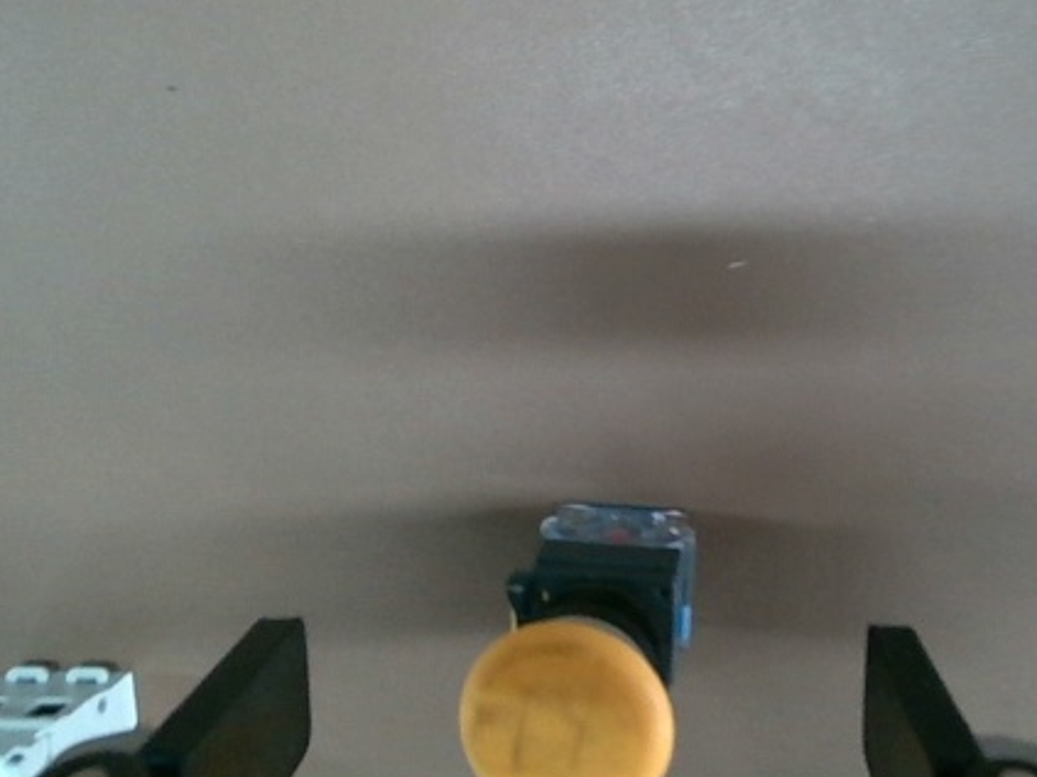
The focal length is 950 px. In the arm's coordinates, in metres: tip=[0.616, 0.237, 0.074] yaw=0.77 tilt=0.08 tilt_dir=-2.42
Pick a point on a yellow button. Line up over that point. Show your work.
Yellow button: pixel (567, 712)
Where the gripper would land: (598, 642)
Error right in the picture ~ -0.005 m
Error up in the picture ~ -0.011 m
Picture right, in the arm's axes = (cos(yaw), sin(yaw)) = (cos(0.77), sin(0.77)) = (0.718, 0.696)
Picture up, in the arm's axes = (-sin(yaw), cos(yaw)) = (-0.696, 0.718)
Move = error right * picture right + error up * picture up = -0.005 * (0.718, 0.696) + (-0.011) * (-0.696, 0.718) = (0.004, -0.011) m
Target = tip + move = (0.616, 0.237) + (0.004, -0.011) = (0.620, 0.226) m
Distance to move = sqrt(0.004**2 + (-0.011)**2) = 0.012 m
Lined up to begin with (within 0.02 m)? 0.012 < 0.02, so yes
